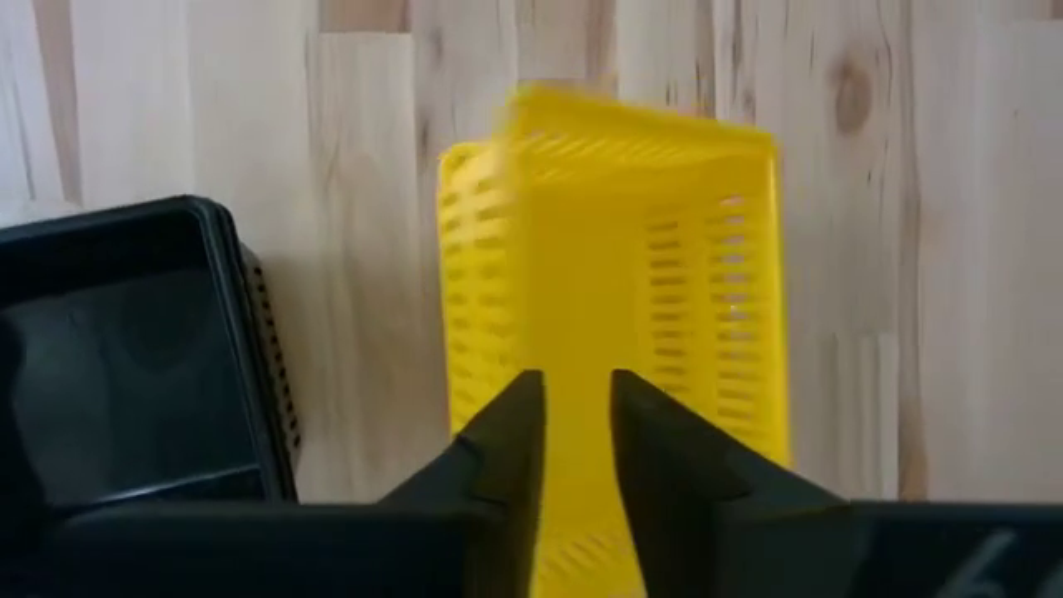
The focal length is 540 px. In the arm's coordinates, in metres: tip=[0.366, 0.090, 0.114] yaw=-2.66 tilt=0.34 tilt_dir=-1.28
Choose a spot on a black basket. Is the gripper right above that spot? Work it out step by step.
Black basket: at (150, 401)
Where the gripper would land: (540, 343)
Offset right in the image ≈ -0.160 m
Offset up in the image ≈ -0.021 m
Image right, in the arm's axes = (cos(yaw), sin(yaw)) = (cos(-2.66), sin(-2.66)) = (-0.886, -0.463)
Image up, in the arm's axes = (-sin(yaw), cos(yaw)) = (0.463, -0.886)
Move = offset right × image right + offset up × image up = -0.160 × (-0.886, -0.463) + (-0.021) × (0.463, -0.886) = (0.132, 0.093) m
Goal = tip + move = (0.366, 0.090) + (0.132, 0.093) = (0.498, 0.183) m
Length of the move = √(0.132² + 0.093²) = 0.161 m
Lined up (within 0.02 m)? 0.161 ≥ 0.02, so no
